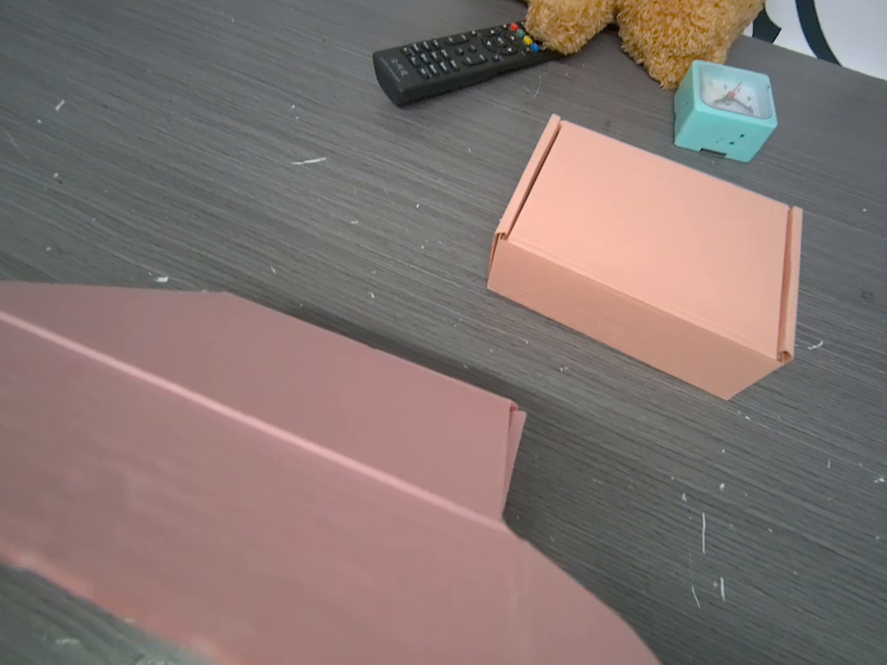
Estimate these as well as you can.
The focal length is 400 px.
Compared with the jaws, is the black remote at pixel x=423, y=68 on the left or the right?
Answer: left
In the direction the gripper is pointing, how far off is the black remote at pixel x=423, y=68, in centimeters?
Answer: 28.5 cm
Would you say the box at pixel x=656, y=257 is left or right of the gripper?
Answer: right
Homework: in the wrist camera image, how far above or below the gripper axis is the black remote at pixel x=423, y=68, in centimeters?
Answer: up 11.7 cm
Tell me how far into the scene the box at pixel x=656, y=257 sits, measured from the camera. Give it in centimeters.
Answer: 21.1 cm
